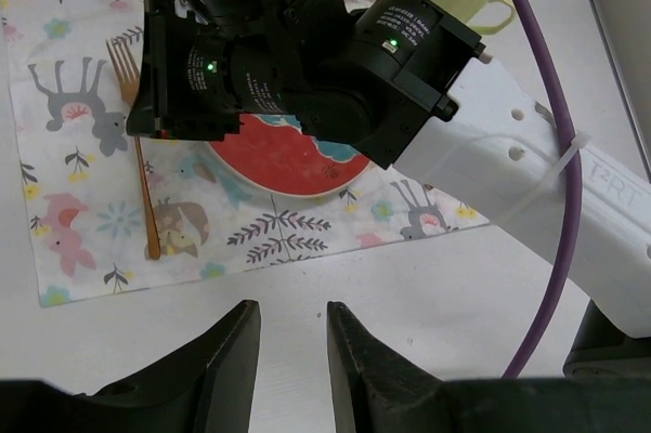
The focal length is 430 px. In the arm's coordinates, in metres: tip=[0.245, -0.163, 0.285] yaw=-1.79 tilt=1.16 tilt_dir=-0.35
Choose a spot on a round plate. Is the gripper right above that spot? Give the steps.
Round plate: at (284, 161)
Going straight down, the gripper lands at: (216, 349)
Error right in the image: about 0.060 m
Error up in the image: about 0.196 m
Image right, in the arm's axes = (cos(yaw), sin(yaw)) = (cos(-1.79), sin(-1.79)) = (-0.217, -0.976)
Image up, in the arm's axes = (-sin(yaw), cos(yaw)) = (0.976, -0.217)
Move = error right * image right + error up * image up = 0.060 * (-0.217, -0.976) + 0.196 * (0.976, -0.217) = (0.178, -0.101) m
New position = tip + move = (0.245, -0.163) + (0.178, -0.101) = (0.423, -0.264) m
Length of the move = sqrt(0.178^2 + (-0.101)^2) = 0.205 m
Lined up (within 0.02 m)? 0.205 >= 0.02, so no
